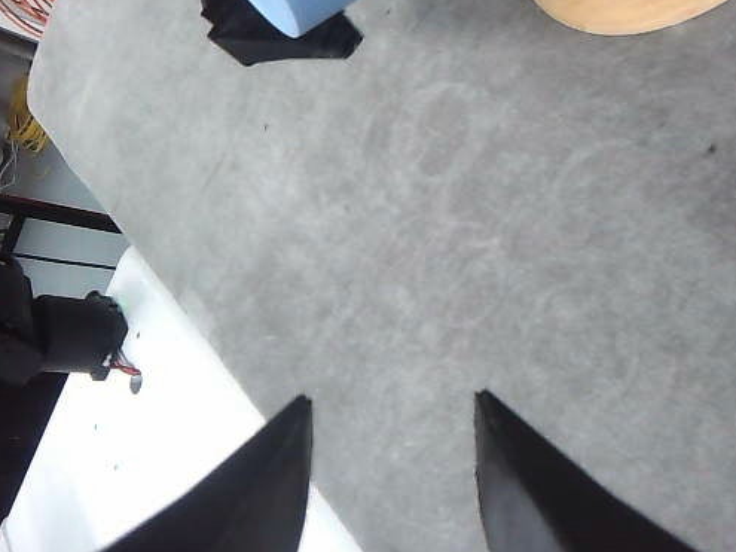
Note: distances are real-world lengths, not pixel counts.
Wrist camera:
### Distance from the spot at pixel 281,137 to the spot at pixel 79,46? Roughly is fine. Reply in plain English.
About 386mm apart.

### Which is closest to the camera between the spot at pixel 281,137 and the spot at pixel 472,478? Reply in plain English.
The spot at pixel 472,478 is closer.

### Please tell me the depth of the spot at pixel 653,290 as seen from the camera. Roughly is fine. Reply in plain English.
It's about 271mm away.

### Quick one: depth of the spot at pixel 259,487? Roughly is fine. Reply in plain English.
I'd estimate 91mm.

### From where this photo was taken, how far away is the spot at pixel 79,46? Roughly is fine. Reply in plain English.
Roughly 715mm from the viewpoint.

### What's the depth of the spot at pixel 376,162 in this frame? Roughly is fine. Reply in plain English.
Depth: 389mm.

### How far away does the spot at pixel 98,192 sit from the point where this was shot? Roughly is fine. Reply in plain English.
Close to 636mm.

